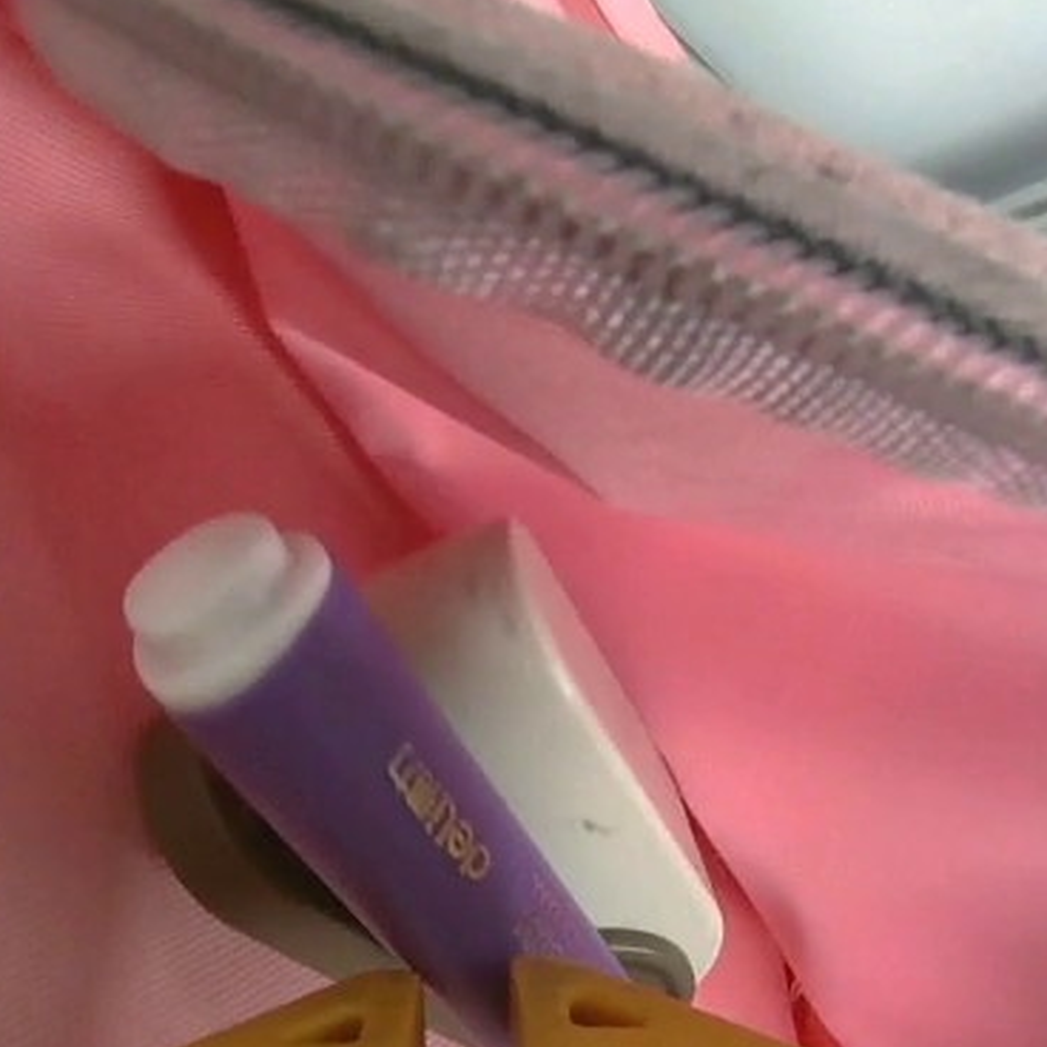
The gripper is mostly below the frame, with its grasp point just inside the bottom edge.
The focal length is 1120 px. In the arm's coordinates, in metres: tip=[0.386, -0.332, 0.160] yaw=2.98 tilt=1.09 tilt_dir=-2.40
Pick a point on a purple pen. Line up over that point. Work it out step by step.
Purple pen: at (376, 786)
Where the gripper would land: (474, 1028)
Error right in the image ≈ -0.019 m
Error up in the image ≈ 0.018 m
Image right, in the arm's axes = (cos(yaw), sin(yaw)) = (cos(2.98), sin(2.98)) = (-0.987, 0.161)
Image up, in the arm's axes = (-sin(yaw), cos(yaw)) = (-0.161, -0.987)
Move = error right × image right + error up × image up = -0.019 × (-0.987, 0.161) + 0.018 × (-0.161, -0.987) = (0.016, -0.021) m
New position = tip + move = (0.386, -0.332) + (0.016, -0.021) = (0.402, -0.353) m
Length of the move = √(0.016² + (-0.021)²) = 0.026 m
Already lined up (within 0.02 m)? 0.026 ≥ 0.02, so no
